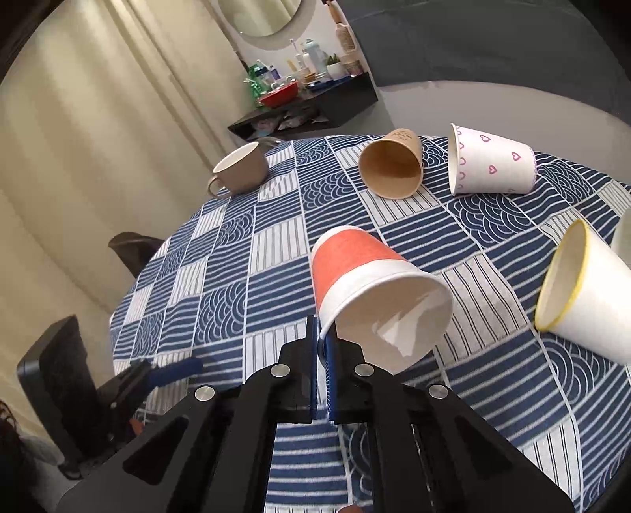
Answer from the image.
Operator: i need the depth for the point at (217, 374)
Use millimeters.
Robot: approximately 194mm
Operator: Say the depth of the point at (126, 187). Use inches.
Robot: approximately 32.0in
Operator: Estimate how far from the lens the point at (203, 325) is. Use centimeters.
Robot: approximately 24.3cm
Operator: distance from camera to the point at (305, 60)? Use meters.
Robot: approximately 0.780m
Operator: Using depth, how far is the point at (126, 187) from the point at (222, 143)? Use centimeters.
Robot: approximately 51.6cm
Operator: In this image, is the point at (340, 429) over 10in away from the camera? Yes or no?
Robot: no
